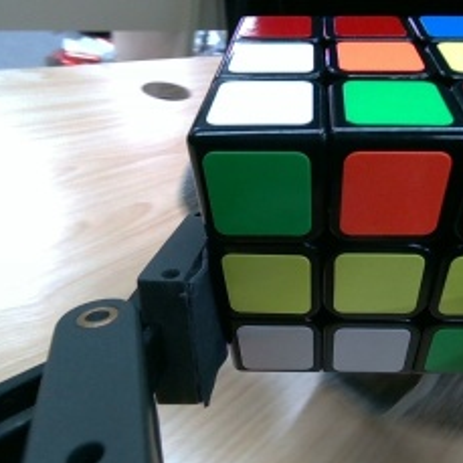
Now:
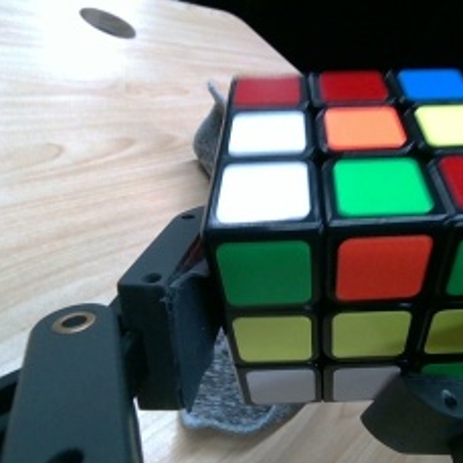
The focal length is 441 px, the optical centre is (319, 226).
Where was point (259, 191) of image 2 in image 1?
moved
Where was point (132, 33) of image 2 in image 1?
[187, 94]
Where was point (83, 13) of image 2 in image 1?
[144, 88]
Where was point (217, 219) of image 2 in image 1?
moved
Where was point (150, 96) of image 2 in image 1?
hidden
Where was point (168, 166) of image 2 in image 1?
hidden
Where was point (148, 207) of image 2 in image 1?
hidden
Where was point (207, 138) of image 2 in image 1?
hidden
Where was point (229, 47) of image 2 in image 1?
hidden
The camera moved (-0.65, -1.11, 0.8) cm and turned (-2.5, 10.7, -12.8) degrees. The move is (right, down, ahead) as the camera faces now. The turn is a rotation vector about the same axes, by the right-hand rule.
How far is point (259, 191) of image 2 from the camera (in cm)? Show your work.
In image 1: it moved, so can't triangulate
Depth by eye ≈ 7.3 cm
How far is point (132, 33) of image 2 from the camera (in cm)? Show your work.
In image 1: (187, 94)
Lens distortion: small
Corrected for the turn = (187, 94) rotated by (2.5, -10.7, 12.8) degrees = (128, 24)
Shift in y = 24 - 33 = -9 px, too small to triangulate
Depth by eye ≈ 41.7 cm
